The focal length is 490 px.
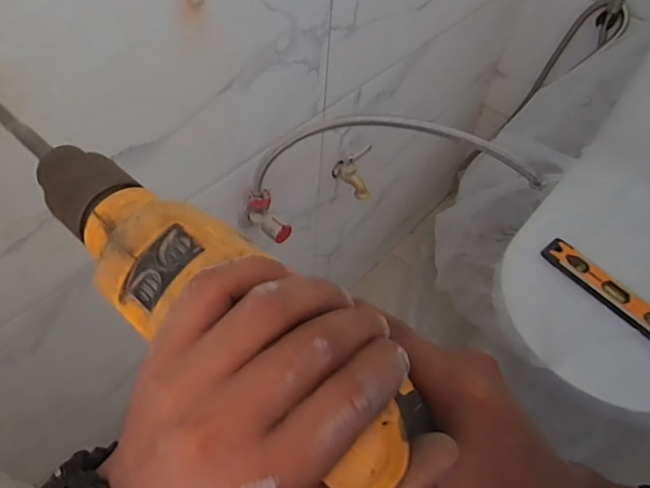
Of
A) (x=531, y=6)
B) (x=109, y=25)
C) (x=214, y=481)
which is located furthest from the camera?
(x=531, y=6)

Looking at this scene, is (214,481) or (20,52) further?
(20,52)

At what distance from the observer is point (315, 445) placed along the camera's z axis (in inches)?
6.07

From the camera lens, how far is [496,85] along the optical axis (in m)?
1.125

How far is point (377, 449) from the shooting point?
169 millimetres

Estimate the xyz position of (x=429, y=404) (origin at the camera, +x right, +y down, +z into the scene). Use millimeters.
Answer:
(47, 72, 220)

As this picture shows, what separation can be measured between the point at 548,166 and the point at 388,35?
1.312 ft

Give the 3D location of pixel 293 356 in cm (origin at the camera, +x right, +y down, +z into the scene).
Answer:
(-1.0, 3.8, 16.5)

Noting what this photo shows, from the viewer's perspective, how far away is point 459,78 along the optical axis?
3.883ft

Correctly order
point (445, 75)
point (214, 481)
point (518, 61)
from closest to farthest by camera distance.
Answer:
point (214, 481) < point (518, 61) < point (445, 75)

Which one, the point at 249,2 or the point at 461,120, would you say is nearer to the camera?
the point at 249,2

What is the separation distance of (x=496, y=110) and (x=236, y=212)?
791mm

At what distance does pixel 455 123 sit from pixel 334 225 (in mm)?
564

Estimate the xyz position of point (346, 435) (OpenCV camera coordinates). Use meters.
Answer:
(0.007, 0.061, 0.156)

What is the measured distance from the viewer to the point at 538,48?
0.976 m

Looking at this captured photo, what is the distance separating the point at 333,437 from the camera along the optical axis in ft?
0.509

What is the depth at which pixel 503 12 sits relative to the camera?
98.9cm

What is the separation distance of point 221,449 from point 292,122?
494 mm

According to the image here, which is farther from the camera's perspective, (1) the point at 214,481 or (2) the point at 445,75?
(2) the point at 445,75

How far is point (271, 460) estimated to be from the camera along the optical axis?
0.499 ft

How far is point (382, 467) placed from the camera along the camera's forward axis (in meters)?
0.168

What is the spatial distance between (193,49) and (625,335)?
676mm

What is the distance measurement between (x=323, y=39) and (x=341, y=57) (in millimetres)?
52
